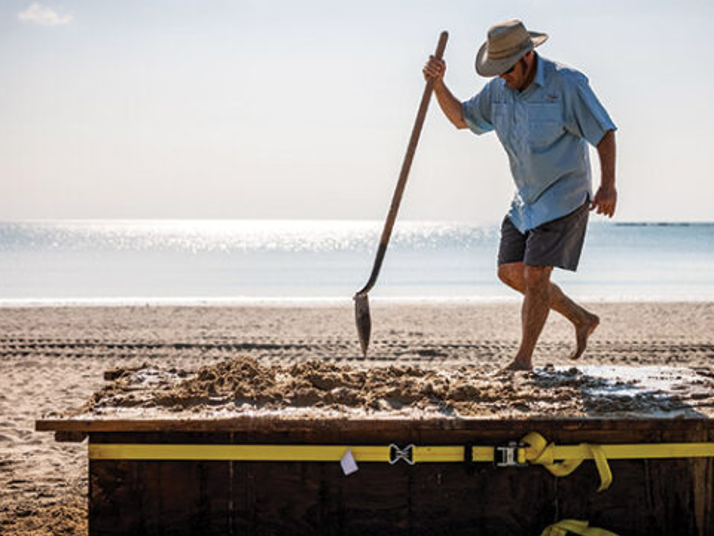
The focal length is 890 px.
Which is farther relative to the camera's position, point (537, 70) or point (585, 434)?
point (537, 70)

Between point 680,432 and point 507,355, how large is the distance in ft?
23.4

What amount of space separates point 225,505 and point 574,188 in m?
2.26

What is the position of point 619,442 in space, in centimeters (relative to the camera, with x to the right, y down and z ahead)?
(95, 63, 315)

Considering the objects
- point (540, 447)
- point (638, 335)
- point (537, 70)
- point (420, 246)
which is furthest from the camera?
point (420, 246)

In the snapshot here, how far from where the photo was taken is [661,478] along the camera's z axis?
316 centimetres

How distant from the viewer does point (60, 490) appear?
15.4 ft

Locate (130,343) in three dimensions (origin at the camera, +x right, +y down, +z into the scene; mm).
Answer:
(-2844, 949, 11463)

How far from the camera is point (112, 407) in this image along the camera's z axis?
11.3 ft

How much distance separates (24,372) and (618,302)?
12.3 metres

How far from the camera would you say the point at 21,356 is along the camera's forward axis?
10.1m

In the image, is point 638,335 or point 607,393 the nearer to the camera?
point 607,393

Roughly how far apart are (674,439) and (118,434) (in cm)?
199

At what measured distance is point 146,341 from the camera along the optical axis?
38.3ft

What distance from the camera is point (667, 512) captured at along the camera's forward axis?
3171 millimetres

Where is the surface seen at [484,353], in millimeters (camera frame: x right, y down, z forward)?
(1483, 997, 10243)

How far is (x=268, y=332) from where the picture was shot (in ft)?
41.7

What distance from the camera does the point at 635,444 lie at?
3.14 meters

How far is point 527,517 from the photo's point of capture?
320 centimetres

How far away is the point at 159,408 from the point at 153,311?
12.8 meters

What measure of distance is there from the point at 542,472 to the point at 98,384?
5.87 m

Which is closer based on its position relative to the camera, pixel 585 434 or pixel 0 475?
pixel 585 434

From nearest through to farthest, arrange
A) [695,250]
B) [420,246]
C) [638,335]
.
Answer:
[638,335]
[695,250]
[420,246]
